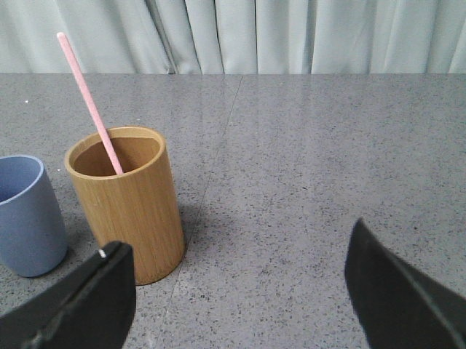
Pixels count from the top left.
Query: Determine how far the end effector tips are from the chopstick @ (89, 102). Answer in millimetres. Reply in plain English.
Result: 250 mm from the fingertips.
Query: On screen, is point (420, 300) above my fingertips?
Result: No.
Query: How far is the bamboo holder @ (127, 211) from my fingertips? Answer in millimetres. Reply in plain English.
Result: 195 mm away.
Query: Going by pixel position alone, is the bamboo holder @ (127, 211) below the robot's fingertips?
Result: No.
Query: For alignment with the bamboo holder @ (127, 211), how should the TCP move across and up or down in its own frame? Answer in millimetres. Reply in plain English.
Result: Move the gripper 88 mm to the left and 66 mm down.
